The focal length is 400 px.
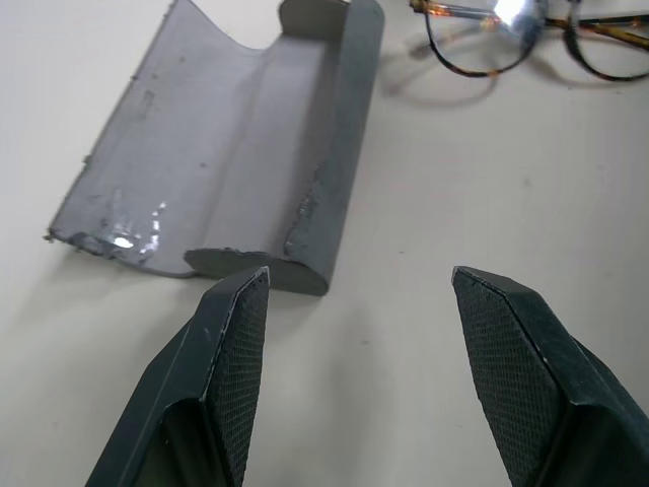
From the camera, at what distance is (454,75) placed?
19.1 cm

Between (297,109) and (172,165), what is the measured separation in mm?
68

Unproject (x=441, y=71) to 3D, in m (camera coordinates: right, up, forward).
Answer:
(0.057, 0.085, 0.194)

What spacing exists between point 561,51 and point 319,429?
0.19 meters

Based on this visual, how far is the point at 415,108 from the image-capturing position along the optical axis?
0.616 feet

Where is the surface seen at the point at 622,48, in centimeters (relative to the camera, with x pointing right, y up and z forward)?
(13.3, 8.8, 17.8)

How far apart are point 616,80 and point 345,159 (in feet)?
0.41

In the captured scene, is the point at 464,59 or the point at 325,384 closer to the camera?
the point at 325,384

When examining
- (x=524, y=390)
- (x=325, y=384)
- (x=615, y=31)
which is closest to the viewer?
(x=524, y=390)

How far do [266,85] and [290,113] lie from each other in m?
0.03

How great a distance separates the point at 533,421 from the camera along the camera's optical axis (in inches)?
2.58

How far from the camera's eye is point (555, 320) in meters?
0.07

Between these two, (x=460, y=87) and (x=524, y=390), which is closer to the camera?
(x=524, y=390)

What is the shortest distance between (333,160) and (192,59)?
12.9cm

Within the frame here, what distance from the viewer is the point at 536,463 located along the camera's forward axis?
0.07m

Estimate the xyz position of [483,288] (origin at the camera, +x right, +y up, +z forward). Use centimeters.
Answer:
(3.4, -0.9, 8.7)

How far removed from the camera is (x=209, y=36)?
0.23m

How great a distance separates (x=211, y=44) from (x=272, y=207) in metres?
0.12

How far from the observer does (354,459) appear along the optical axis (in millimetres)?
121

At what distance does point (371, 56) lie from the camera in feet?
0.57

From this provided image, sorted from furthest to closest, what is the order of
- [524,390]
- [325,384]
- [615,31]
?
[615,31], [325,384], [524,390]

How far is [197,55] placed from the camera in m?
0.22

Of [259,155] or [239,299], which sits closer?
[239,299]
